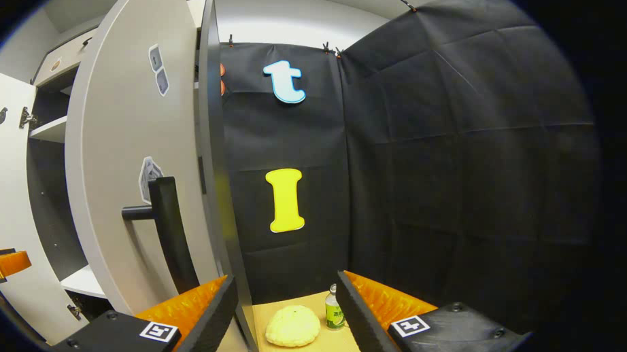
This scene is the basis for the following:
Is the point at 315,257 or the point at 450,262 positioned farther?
the point at 315,257

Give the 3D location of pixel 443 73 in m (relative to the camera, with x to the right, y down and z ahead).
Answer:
(0.479, -0.406, 0.586)

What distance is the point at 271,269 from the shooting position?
3.106 ft

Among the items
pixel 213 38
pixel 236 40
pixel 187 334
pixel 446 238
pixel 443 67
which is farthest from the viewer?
pixel 236 40

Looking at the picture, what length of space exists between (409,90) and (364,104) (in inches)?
10.64

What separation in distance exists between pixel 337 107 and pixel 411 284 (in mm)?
1032

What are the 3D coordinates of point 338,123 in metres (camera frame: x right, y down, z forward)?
(0.134, -0.307, 1.090)

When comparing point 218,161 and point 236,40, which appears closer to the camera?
point 218,161

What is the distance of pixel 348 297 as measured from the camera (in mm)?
109

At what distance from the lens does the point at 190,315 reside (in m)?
0.07

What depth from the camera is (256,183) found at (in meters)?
0.93

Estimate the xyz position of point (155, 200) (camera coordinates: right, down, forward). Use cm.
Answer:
(-9.8, 1.8, 10.9)

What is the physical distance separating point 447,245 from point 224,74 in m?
1.25

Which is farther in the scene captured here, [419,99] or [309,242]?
[309,242]

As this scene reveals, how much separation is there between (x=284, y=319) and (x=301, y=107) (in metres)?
1.02

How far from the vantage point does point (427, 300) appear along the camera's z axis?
694mm

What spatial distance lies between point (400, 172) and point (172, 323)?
35.25 inches

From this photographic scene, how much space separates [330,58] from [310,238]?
44.25 inches

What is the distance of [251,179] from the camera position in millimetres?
916

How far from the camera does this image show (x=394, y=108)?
829mm

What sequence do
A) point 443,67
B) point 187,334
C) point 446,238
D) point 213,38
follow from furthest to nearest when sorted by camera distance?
point 446,238, point 443,67, point 213,38, point 187,334

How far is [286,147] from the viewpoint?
3.234 feet

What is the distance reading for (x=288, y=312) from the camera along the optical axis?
2.014 ft
